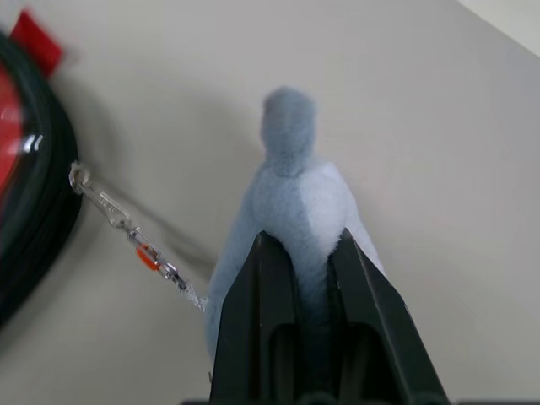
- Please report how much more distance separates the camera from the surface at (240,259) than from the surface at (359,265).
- 0.024 m
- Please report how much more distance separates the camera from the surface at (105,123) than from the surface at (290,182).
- 0.081 m
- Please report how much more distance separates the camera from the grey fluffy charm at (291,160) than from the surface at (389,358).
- 0.022 m
